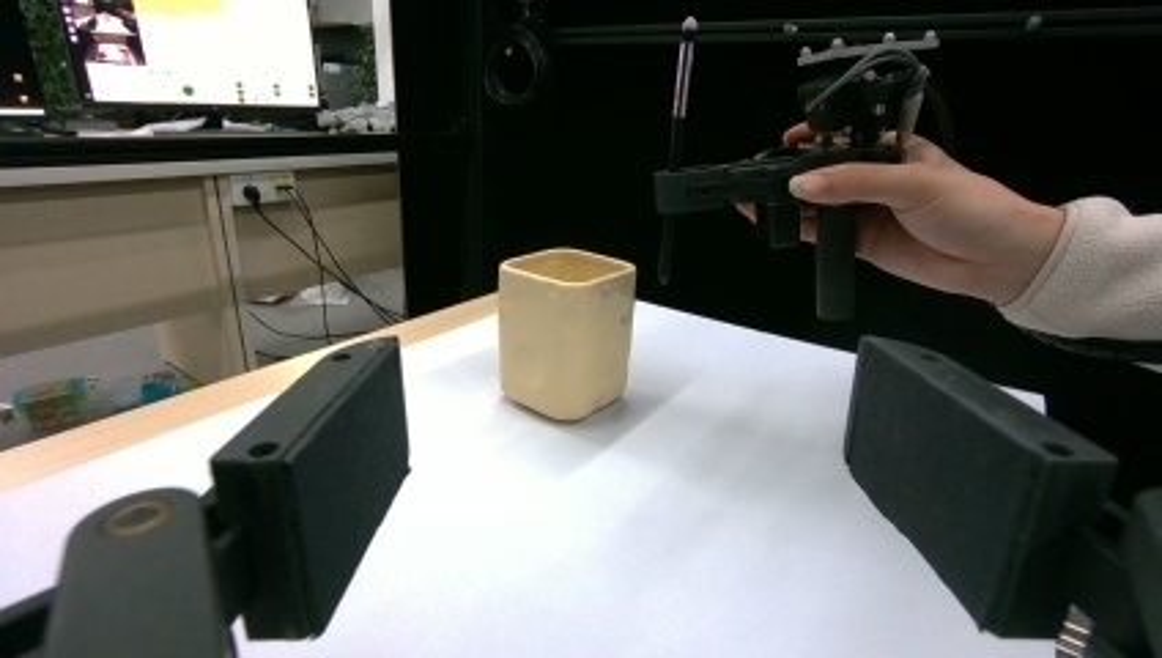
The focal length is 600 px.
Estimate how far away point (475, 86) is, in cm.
145.5
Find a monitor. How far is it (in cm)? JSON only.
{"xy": [168, 53], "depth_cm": 163.5}
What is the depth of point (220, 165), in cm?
139.4
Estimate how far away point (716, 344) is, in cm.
61.3
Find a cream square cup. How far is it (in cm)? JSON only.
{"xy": [565, 294], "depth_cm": 40.4}
